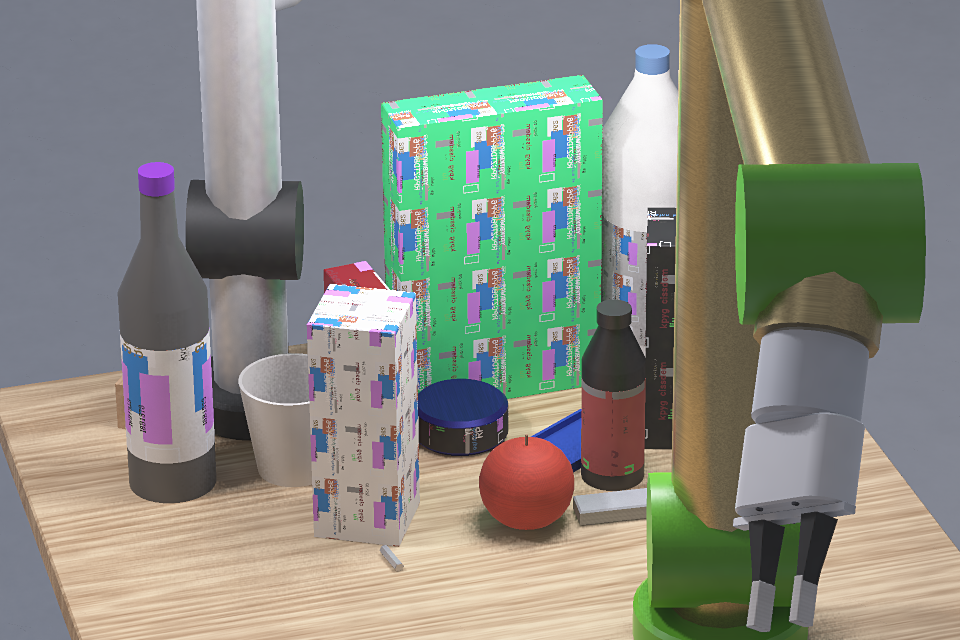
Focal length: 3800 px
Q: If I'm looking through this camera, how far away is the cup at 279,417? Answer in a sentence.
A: The depth is 324 centimeters.
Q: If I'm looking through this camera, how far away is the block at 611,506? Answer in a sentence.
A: The depth is 323 centimeters.
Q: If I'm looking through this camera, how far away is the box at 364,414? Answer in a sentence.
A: The depth is 315 centimeters.
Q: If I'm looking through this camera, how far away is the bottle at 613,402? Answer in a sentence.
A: The depth is 324 centimeters.
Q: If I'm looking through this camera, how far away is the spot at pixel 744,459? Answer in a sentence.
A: The depth is 249 centimeters.
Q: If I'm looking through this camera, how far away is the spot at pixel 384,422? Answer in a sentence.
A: The depth is 315 centimeters.
